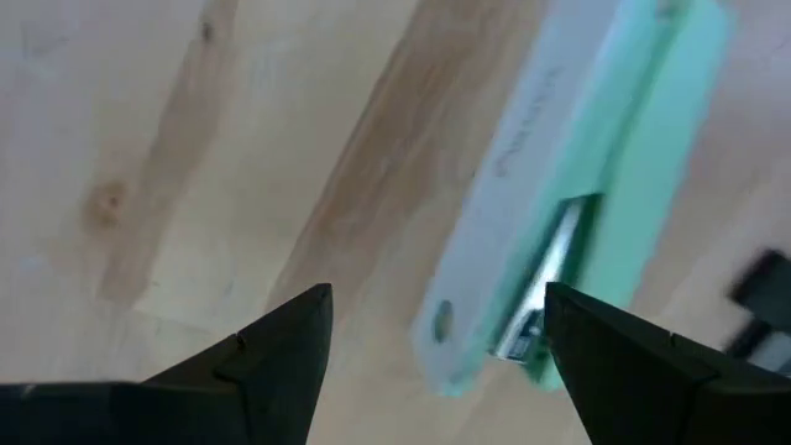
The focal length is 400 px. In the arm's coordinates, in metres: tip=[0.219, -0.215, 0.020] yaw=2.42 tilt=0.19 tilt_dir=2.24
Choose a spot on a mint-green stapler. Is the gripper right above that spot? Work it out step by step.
Mint-green stapler: pixel (580, 210)
Going straight down, the gripper lands at: (410, 246)
Offset right in the image ~ 0.041 m
Offset up in the image ~ 0.021 m
Image right, in the arm's axes = (cos(yaw), sin(yaw)) = (cos(2.42), sin(2.42)) = (-0.751, 0.661)
Image up, in the arm's axes = (-sin(yaw), cos(yaw)) = (-0.661, -0.751)
Move = offset right * image right + offset up * image up = 0.041 * (-0.751, 0.661) + 0.021 * (-0.661, -0.751) = (-0.045, 0.011) m
Target = tip + move = (0.219, -0.215) + (-0.045, 0.011) = (0.174, -0.204) m
Distance to move = sqrt((-0.045)**2 + 0.011**2) = 0.046 m
Lined up (within 0.02 m)? 0.046 >= 0.02, so no
